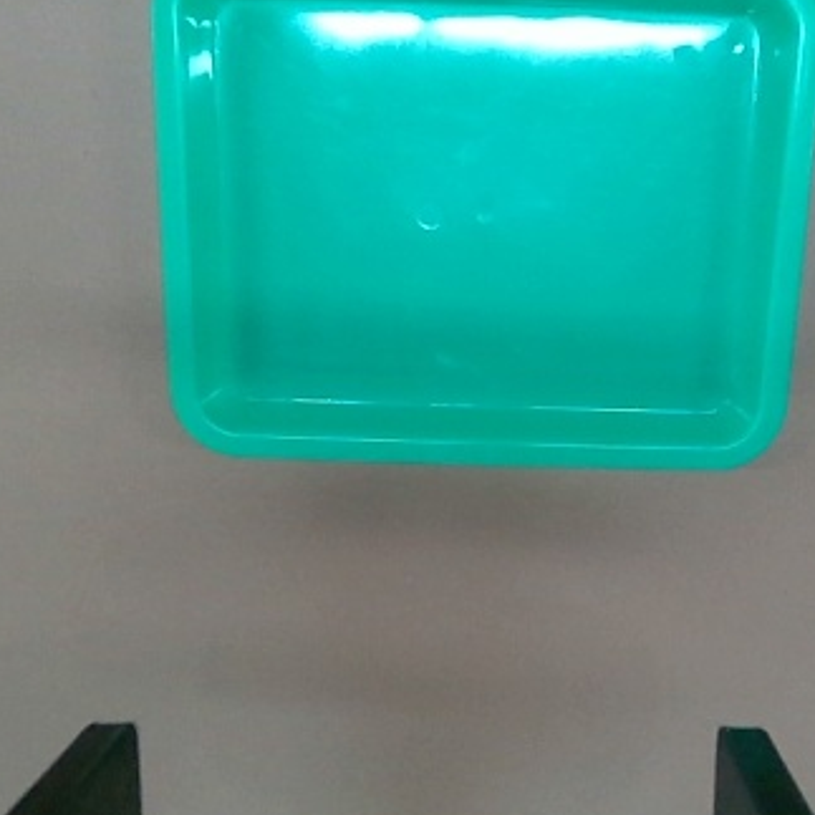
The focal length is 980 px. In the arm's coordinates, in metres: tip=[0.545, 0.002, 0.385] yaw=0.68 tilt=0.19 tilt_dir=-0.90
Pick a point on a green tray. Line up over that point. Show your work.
Green tray: pixel (488, 190)
Spot straight below the gripper: (474, 300)
Error right in the picture: about 0.009 m
Error up in the picture: about 0.060 m
Picture right, in the arm's axes = (cos(yaw), sin(yaw)) = (cos(0.68), sin(0.68)) = (0.778, 0.629)
Picture up, in the arm's axes = (-sin(yaw), cos(yaw)) = (-0.629, 0.778)
Move = error right * picture right + error up * picture up = 0.009 * (0.778, 0.629) + 0.060 * (-0.629, 0.778) = (-0.031, 0.052) m
Goal = tip + move = (0.545, 0.002) + (-0.031, 0.052) = (0.514, 0.054) m
Length of the move = sqrt((-0.031)^2 + 0.052^2) = 0.061 m
Lined up to begin with (within 0.02 m)? 0.061 >= 0.02, so no
